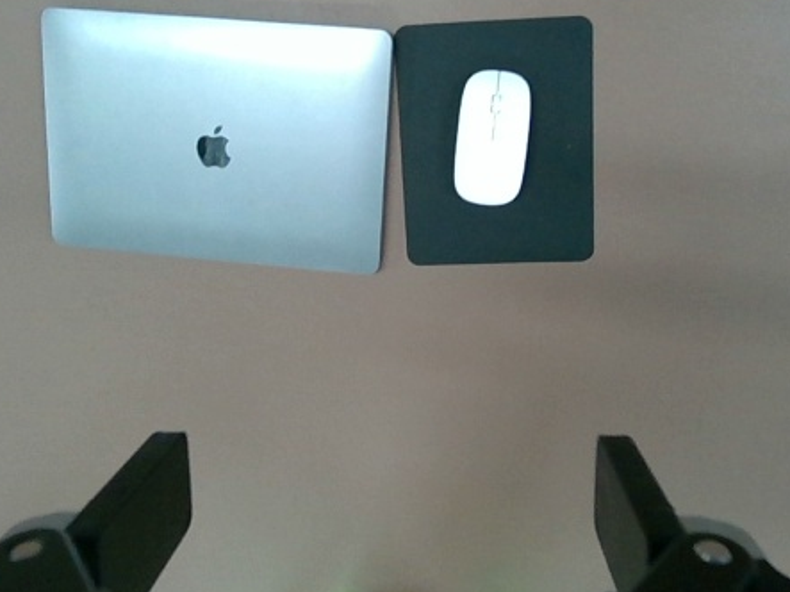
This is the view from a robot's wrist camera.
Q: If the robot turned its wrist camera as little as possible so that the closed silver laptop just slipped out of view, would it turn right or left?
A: right
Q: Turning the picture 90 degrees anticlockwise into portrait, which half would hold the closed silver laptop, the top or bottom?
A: bottom
